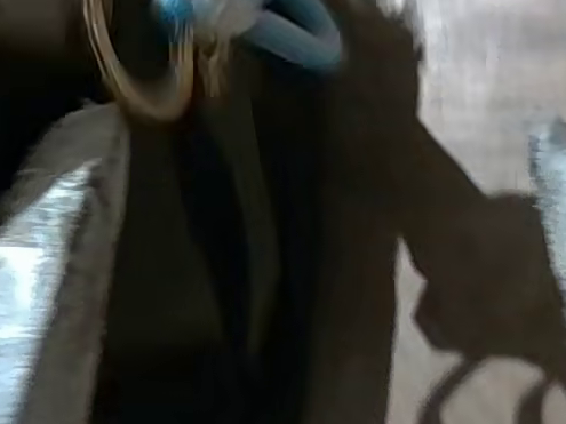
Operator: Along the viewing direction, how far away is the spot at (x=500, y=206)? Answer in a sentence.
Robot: The spot at (x=500, y=206) sits 23.5 cm from the camera.
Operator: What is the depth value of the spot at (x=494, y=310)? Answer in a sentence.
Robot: The z-distance from the camera to the spot at (x=494, y=310) is 24.3 cm.
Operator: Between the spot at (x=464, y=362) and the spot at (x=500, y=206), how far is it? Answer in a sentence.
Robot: The estimated distance from the spot at (x=464, y=362) to the spot at (x=500, y=206) is 5.5 cm.
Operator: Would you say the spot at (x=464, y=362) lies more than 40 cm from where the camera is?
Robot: no
